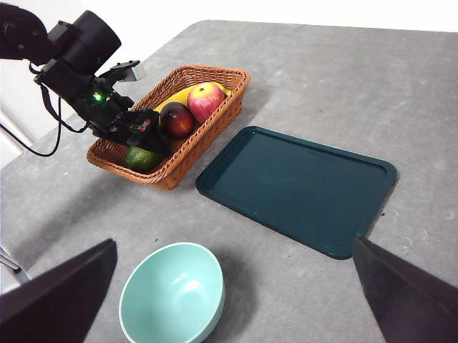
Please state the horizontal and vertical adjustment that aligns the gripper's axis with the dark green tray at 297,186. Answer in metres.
You'd move 0.091 metres to the right and 0.119 metres down.

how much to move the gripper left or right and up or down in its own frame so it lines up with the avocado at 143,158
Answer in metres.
The sideways and vertical offset from the gripper's axis to the avocado at 143,158 is 0.153 metres to the left and 0.105 metres down.

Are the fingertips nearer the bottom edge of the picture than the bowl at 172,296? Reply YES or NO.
NO.

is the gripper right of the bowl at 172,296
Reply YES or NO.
YES

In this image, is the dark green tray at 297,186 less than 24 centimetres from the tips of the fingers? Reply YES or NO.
NO

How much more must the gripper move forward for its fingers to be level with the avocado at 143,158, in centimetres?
41.0 centimetres from the fingertips.

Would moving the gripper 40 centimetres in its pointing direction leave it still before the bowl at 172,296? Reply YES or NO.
NO

